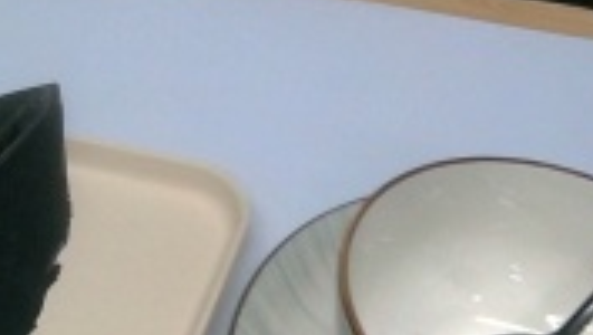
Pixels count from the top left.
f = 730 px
At which pixel can you see a bowl, and how far away, in metres?
(474, 252), 0.247 m
I'd like to know which is nearer the camera: the spot at pixel (430, 232) or the spot at pixel (326, 5).
The spot at pixel (430, 232).
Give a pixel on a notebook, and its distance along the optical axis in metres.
I can't spot any notebook.
